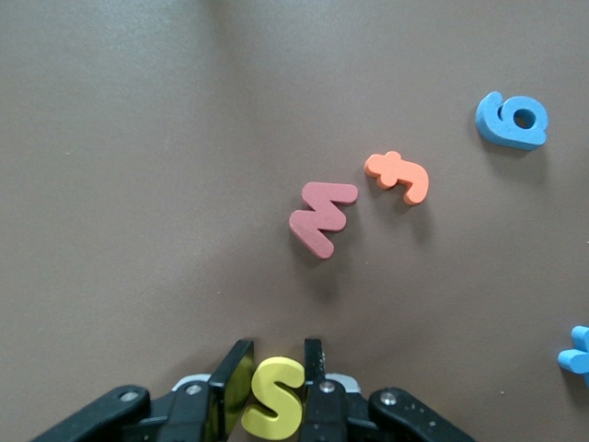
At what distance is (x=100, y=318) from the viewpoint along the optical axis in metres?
0.153

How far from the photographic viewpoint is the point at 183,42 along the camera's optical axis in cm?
17.1

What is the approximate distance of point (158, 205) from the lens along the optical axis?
0.527 feet

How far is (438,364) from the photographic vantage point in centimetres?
16.2

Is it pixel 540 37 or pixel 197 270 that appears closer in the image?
pixel 197 270

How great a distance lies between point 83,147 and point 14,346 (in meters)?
0.090

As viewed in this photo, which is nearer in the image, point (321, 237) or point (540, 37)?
point (321, 237)

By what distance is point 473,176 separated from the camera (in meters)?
0.174

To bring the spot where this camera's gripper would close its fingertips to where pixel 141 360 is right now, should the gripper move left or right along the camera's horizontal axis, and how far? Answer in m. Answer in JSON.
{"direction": "left", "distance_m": 0.057}

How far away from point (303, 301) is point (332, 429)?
0.241 ft

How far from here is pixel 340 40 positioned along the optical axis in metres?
0.177

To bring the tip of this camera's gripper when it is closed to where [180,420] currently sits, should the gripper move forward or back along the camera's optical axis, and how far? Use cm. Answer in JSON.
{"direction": "back", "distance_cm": 7.0}

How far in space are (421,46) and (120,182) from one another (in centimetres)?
16.1

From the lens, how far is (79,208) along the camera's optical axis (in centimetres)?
15.8

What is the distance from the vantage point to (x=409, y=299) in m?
0.164

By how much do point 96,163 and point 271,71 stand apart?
9.2 cm

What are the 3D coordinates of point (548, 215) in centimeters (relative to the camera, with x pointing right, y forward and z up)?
(12.3, 17.4, 0.4)

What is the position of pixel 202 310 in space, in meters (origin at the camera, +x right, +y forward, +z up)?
(-0.042, 0.157, -0.038)

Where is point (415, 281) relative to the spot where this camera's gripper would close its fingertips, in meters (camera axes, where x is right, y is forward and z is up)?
(0.065, 0.001, 0.036)

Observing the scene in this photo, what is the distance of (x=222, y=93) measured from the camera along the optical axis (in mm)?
169

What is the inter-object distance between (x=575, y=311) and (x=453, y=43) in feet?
0.476

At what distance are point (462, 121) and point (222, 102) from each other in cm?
11.8

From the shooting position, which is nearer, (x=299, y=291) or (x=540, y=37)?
(x=299, y=291)

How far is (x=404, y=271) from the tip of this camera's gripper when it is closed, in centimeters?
7.3

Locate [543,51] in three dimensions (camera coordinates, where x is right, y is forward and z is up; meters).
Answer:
(0.129, 0.185, 0.091)
